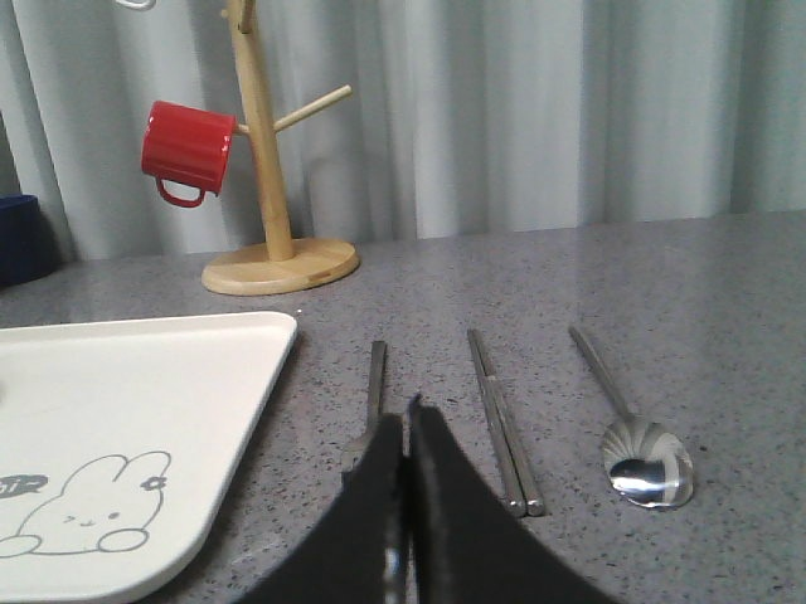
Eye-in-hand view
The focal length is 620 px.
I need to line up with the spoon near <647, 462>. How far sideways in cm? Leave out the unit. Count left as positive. -10.5
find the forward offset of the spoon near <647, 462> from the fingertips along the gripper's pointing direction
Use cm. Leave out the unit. 13.3
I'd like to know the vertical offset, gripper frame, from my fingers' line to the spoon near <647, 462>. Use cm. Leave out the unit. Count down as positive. +9.7
